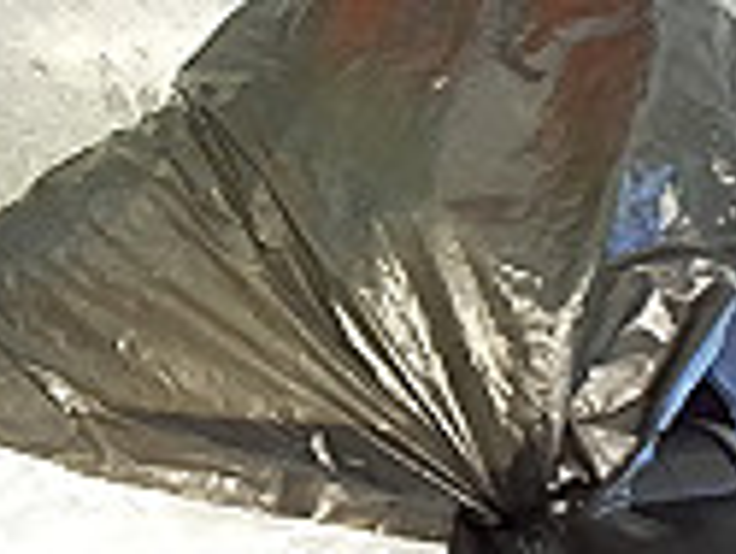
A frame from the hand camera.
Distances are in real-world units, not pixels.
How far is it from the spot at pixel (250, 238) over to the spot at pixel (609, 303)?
10.1 centimeters
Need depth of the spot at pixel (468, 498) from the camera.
13.1 centimeters
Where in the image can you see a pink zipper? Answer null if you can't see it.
null
